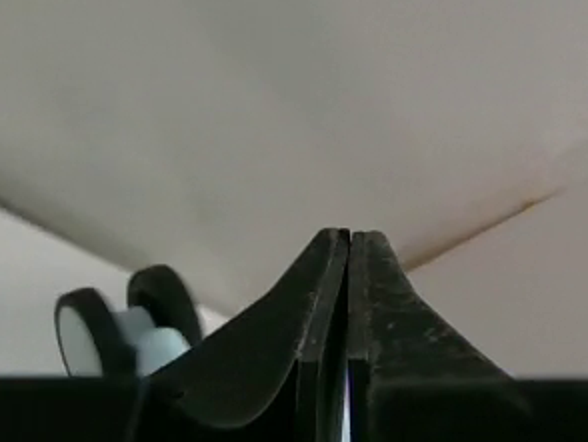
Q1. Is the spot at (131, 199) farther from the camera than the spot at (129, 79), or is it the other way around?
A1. That's the spot at (131, 199).

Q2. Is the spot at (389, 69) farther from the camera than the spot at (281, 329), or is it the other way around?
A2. That's the spot at (389, 69).

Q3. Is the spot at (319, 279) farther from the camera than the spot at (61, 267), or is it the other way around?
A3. That's the spot at (61, 267).

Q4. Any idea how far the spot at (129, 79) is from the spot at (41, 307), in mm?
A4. Roughly 174 millimeters in a straight line.

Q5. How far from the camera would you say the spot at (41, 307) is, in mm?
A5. Roughly 586 millimeters.

